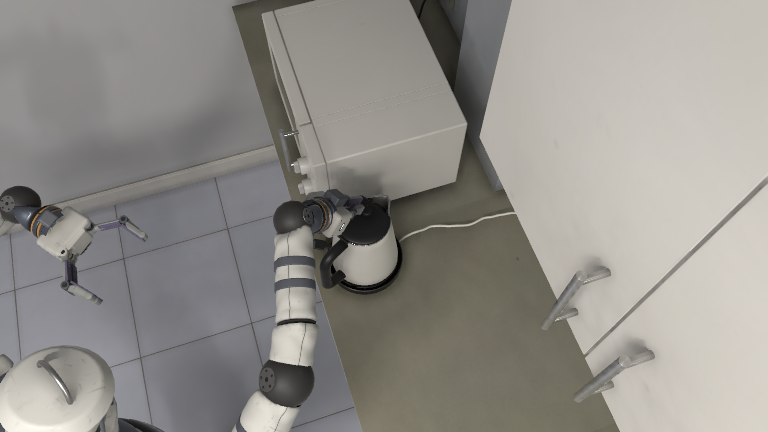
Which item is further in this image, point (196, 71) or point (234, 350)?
point (234, 350)

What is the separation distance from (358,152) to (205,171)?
1375 mm

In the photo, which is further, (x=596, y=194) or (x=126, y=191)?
(x=126, y=191)

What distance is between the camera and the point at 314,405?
2272mm

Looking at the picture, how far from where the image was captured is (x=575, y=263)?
774mm

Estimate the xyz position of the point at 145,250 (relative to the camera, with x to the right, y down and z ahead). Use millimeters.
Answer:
(-915, 132, 2534)

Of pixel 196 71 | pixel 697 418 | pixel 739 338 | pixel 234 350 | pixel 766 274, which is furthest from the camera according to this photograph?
pixel 234 350

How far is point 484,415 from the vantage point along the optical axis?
1.432 meters

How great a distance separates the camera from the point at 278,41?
1.560 meters

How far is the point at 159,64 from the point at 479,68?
1.080 m

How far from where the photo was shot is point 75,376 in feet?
2.954

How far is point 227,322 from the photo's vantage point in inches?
94.70

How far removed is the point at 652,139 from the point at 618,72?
6.7 centimetres

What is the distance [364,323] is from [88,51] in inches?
46.34

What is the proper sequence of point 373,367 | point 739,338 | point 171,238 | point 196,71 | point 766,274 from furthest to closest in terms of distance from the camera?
point 171,238 > point 196,71 > point 373,367 > point 739,338 > point 766,274

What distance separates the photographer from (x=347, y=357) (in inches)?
58.59

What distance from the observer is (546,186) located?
0.792 m

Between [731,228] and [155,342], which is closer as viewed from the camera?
[731,228]

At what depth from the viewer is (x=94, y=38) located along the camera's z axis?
1.906 meters

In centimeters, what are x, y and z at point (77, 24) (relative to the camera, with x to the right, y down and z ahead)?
(-85.7, -53.5, 184.6)

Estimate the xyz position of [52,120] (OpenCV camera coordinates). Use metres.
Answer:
(-1.071, -0.309, 2.134)

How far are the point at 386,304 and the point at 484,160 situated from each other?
45.5 centimetres

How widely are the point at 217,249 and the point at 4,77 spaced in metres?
0.936
